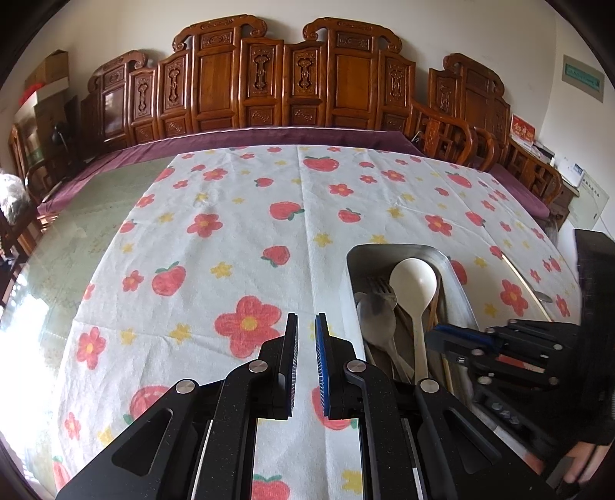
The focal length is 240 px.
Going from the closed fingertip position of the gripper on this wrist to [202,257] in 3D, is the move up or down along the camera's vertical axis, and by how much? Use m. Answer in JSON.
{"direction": "up", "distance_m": 0.040}

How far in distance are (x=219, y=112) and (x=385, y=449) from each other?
1.329 meters

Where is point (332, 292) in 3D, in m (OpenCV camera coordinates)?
(0.028, 0.034, 0.262)

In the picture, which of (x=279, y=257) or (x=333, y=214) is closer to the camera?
(x=279, y=257)

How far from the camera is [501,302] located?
0.255 metres

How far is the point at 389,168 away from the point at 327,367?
1.716 ft

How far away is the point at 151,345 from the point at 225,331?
88mm

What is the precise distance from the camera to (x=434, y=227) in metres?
0.357

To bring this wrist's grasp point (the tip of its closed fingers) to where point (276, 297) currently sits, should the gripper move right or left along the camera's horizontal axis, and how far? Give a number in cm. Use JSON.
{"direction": "left", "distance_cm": 3.4}

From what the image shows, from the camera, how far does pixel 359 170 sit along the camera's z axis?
474 mm

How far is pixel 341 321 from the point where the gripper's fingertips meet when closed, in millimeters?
115

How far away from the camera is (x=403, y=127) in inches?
41.76

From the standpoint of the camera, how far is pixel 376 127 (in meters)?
1.067

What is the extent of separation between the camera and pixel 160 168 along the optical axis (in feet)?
1.575

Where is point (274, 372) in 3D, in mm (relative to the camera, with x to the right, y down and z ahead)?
(-12, 40, 79)

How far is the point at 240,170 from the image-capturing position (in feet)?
1.474

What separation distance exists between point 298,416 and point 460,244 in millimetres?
345

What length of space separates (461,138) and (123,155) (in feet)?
5.260

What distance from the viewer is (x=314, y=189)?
0.404m

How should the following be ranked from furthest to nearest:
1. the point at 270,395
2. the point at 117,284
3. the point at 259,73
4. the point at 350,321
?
the point at 259,73 > the point at 117,284 > the point at 350,321 > the point at 270,395

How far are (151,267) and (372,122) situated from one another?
3.957 ft

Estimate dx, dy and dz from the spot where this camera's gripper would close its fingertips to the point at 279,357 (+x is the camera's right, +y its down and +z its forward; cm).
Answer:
(-1.1, 0.3, -4.4)

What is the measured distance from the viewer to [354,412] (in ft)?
0.217

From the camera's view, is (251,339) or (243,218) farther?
(243,218)

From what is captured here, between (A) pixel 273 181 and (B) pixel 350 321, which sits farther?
(A) pixel 273 181

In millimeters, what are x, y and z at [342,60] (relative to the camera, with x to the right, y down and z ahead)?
(178, -1007, 858)

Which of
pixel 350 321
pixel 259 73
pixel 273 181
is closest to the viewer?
pixel 350 321
